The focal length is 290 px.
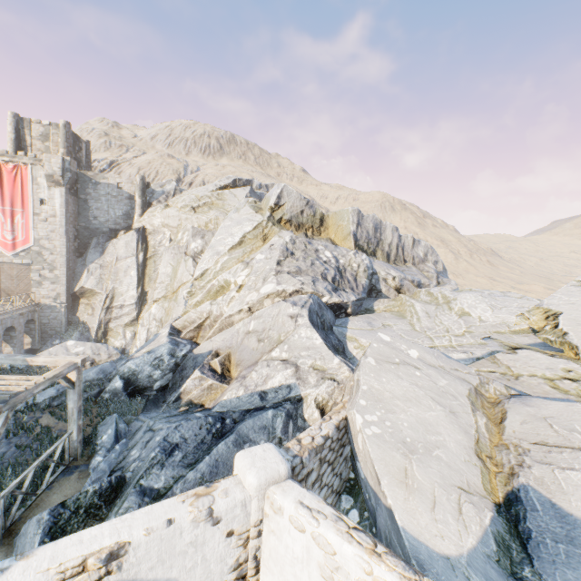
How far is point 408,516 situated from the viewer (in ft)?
14.1

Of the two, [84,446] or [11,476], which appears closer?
[11,476]

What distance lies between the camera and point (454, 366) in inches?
290

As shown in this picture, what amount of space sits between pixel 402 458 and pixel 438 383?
220 centimetres

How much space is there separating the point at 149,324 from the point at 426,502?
24.9 m

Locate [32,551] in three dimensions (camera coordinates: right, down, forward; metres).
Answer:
(-2.84, 2.87, 3.19)

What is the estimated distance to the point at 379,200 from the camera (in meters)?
72.6

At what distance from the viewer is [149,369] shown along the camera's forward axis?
12.6 m

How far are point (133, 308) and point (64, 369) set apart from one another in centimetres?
2325

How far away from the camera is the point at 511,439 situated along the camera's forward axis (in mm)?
5305

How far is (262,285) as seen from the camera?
44.9 feet

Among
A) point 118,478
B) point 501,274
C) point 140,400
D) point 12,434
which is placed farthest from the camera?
point 501,274

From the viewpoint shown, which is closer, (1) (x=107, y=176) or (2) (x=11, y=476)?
(2) (x=11, y=476)

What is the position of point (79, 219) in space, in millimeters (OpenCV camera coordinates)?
(-23591, -7965, 32469)

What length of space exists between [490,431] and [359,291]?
12.1 m

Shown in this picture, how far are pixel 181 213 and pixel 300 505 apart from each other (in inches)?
1229

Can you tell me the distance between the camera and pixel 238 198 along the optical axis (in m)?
31.9

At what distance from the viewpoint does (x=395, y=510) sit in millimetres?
4379

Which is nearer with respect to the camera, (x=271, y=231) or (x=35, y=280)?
(x=271, y=231)

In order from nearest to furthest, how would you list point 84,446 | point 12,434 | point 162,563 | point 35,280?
point 162,563 < point 84,446 < point 12,434 < point 35,280

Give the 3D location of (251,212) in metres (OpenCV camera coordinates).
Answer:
(-3.23, -6.50, 24.34)

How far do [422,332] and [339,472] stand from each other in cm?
740

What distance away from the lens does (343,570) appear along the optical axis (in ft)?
11.4
